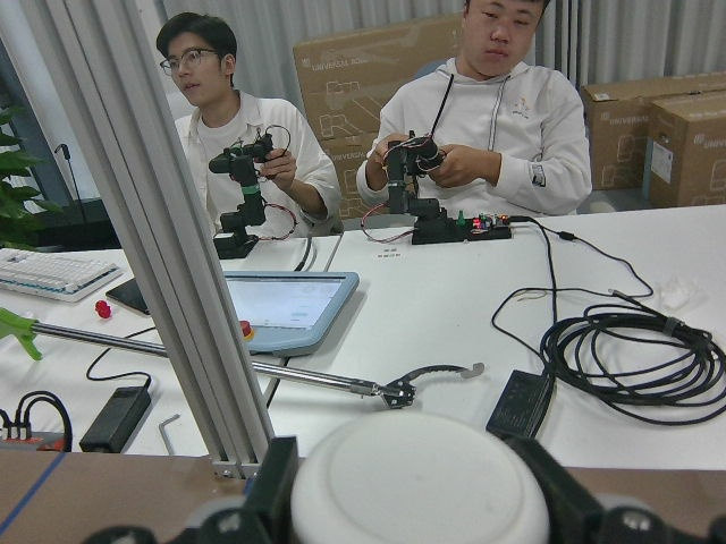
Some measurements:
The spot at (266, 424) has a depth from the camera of 19.9 in.
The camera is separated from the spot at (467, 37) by 49.1 in.
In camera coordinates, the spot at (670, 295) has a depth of 31.3 in.
